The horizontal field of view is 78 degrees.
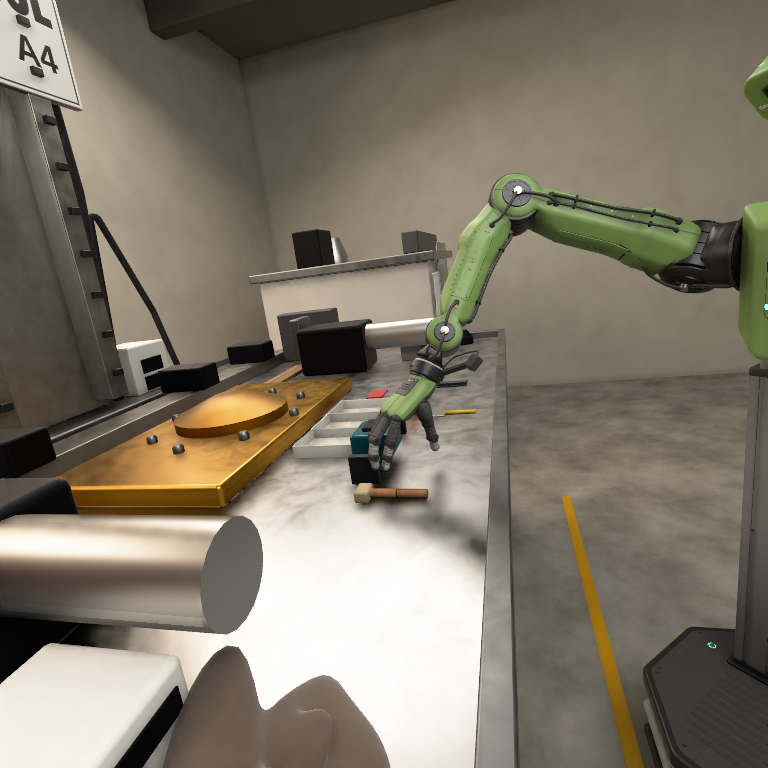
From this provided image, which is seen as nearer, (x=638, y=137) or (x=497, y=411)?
(x=497, y=411)

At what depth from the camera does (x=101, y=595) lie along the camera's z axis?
16.07 inches

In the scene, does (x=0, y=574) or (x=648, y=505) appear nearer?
(x=0, y=574)

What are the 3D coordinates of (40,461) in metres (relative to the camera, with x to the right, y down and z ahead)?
(-0.735, 0.166, 1.015)

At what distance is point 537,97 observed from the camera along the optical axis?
12.545 feet

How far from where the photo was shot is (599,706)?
1314 mm

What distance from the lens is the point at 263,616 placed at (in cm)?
54.6

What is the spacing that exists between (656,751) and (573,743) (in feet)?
0.694

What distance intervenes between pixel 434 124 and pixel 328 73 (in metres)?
1.045

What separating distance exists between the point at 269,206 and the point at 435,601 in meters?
4.641

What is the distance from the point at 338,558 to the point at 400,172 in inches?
163.89

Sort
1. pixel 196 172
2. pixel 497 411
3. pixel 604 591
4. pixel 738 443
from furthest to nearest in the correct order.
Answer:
pixel 196 172 > pixel 738 443 > pixel 604 591 > pixel 497 411

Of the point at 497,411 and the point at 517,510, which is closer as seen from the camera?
the point at 497,411

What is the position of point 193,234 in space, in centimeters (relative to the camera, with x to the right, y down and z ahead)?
(-140.7, -110.4, 350.3)

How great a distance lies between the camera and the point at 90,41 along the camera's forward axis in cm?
271.2

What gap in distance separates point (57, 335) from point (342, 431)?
945 mm

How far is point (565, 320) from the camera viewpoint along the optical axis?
13.843 feet

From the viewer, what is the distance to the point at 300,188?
4.462m

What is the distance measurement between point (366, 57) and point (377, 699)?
186.61 inches

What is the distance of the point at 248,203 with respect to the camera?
14.109 ft

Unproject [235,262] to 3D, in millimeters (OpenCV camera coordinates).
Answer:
(-1261, -1032, 4027)

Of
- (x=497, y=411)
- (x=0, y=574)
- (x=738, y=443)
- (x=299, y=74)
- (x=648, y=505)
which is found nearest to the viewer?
(x=0, y=574)

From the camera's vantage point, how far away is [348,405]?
1310 mm
